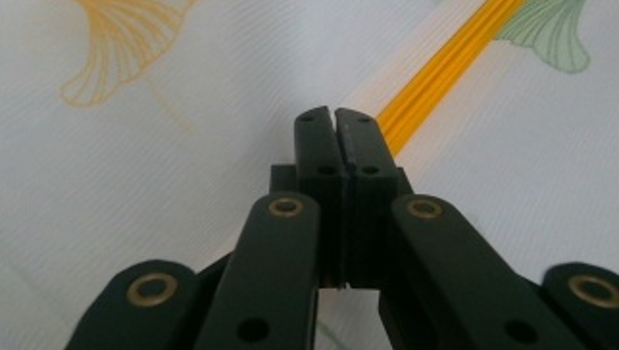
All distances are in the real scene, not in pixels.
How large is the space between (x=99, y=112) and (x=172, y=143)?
0.069ft

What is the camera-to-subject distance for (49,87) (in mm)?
110

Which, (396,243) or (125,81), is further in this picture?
(125,81)

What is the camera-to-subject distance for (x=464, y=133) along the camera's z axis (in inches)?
4.91

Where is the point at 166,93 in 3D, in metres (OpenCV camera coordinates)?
(-0.040, -0.023, 0.114)

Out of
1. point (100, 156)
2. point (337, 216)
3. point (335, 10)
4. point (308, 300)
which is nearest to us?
point (308, 300)

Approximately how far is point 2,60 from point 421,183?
12.0cm

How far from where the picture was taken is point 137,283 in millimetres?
60

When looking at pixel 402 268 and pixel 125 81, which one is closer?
pixel 402 268

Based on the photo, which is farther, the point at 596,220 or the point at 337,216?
the point at 596,220

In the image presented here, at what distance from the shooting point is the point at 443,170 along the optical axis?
0.396 ft

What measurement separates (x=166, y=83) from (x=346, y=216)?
0.066 metres

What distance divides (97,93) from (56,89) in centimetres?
1.1

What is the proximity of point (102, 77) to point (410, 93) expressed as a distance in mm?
88

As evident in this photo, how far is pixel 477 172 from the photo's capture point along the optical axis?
12.2 centimetres

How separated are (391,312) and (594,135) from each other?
9.8 cm

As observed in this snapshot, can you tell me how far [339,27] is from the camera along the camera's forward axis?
0.419 ft

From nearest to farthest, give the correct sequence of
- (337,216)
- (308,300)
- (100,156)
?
(308,300)
(337,216)
(100,156)

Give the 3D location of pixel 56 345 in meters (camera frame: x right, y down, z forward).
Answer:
(-0.057, 0.038, 0.094)

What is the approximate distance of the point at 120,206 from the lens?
0.348 ft

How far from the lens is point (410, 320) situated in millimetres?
70

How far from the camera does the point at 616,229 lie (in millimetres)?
123

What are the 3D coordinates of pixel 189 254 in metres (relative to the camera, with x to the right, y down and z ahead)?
(-0.030, 0.020, 0.104)
